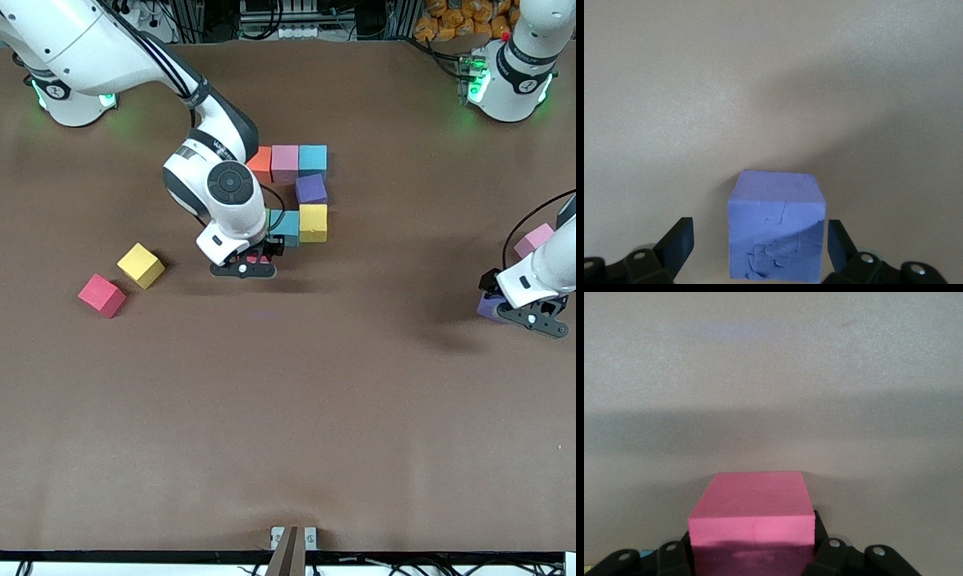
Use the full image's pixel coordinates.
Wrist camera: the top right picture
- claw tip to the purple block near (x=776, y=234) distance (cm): 2.1
